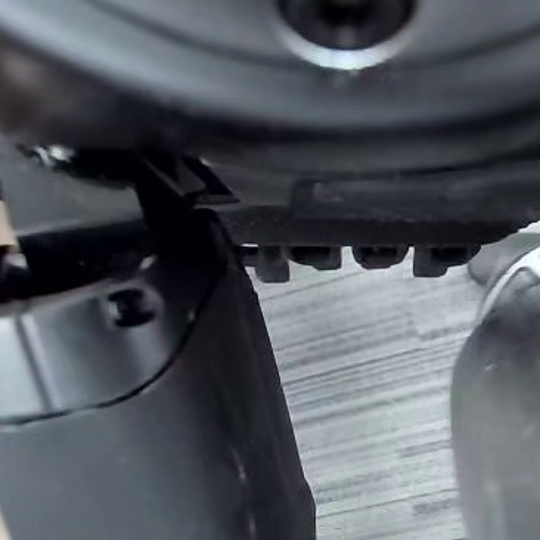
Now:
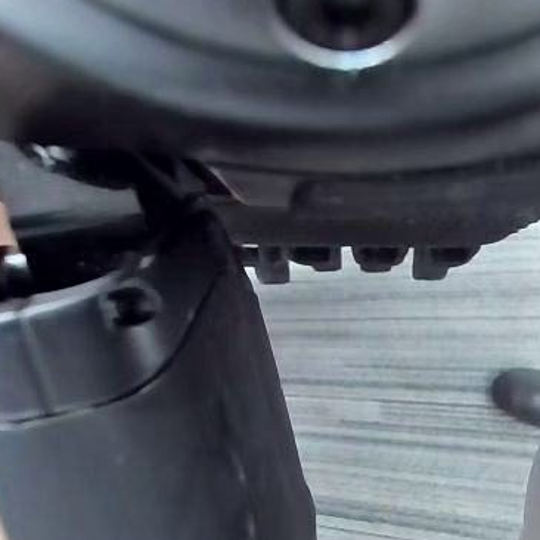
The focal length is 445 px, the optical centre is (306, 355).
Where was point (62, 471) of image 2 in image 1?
moved
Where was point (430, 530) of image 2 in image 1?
hidden
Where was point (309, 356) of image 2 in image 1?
hidden
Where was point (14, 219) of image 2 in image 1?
on the gripper
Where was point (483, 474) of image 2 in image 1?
[324, 412]
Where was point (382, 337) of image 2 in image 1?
hidden
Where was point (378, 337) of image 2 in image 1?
hidden
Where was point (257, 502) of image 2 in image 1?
on the gripper
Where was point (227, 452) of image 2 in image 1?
on the gripper
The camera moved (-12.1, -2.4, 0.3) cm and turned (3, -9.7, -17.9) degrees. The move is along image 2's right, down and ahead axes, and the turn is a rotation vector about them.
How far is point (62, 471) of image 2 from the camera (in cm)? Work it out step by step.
Same point in image 1: it moved, so can't triangulate
Depth by eye ≈ 5.5 cm
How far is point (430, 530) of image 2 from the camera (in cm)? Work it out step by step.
Same point in image 1: hidden, so can't triangulate
Depth by eye ≈ 53.4 cm
